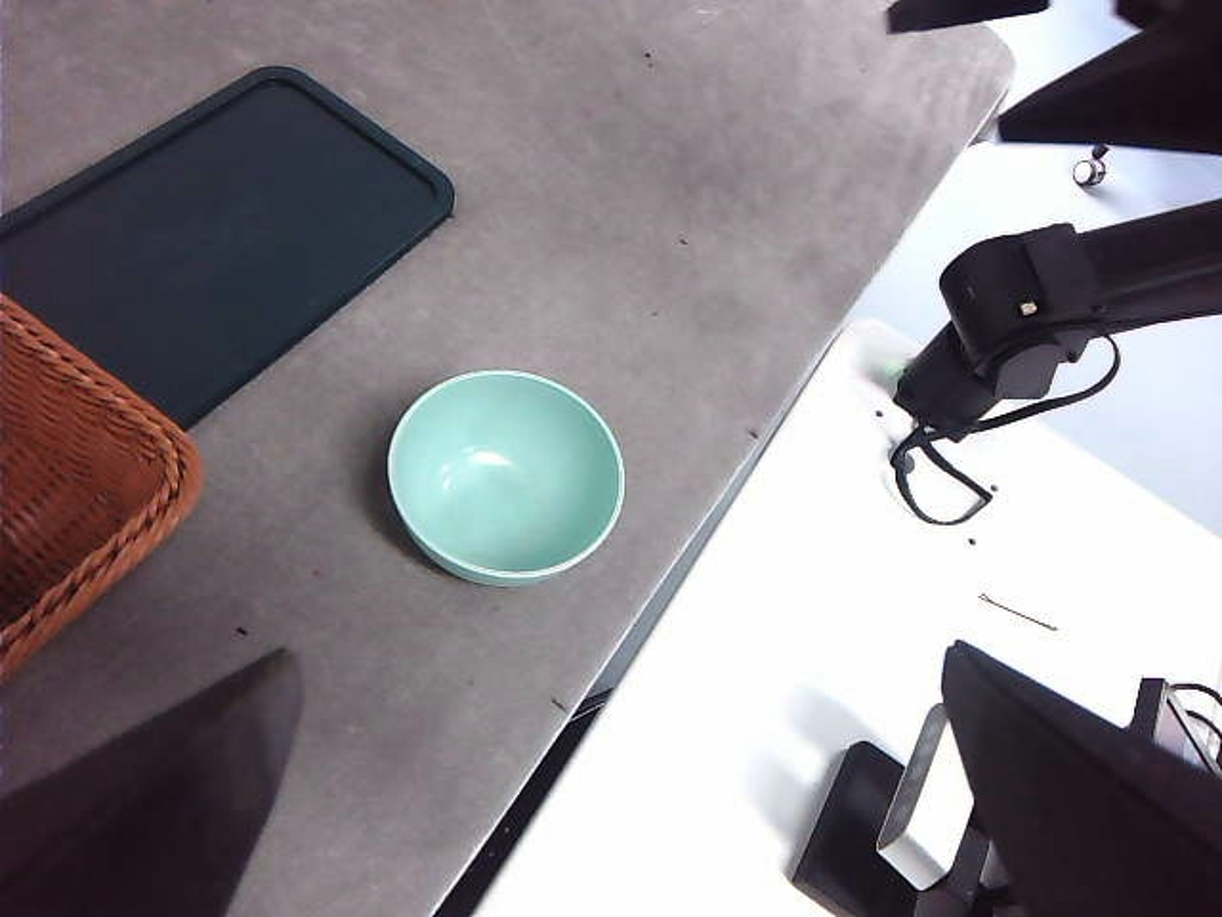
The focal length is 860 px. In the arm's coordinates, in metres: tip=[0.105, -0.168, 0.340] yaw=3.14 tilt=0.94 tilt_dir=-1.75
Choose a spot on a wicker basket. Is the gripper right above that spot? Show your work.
Wicker basket: at (100, 476)
Where the gripper would land: (467, 907)
Offset right in the image: about -0.192 m
Offset up in the image: about 0.177 m
Image right, in the arm's axes = (cos(yaw), sin(yaw)) = (cos(3.14), sin(3.14)) = (-1.000, 0.002)
Image up, in the arm's axes = (-sin(yaw), cos(yaw)) = (-0.002, -1.000)
Move = offset right * image right + offset up * image up = -0.192 * (-1.000, 0.002) + 0.177 * (-0.002, -1.000) = (0.192, -0.177) m
New position = tip + move = (0.105, -0.168) + (0.192, -0.177) = (0.297, -0.345) m
Length of the move = sqrt(0.192^2 + (-0.177)^2) = 0.261 m
Lined up (within 0.02 m)? 0.261 >= 0.02, so no
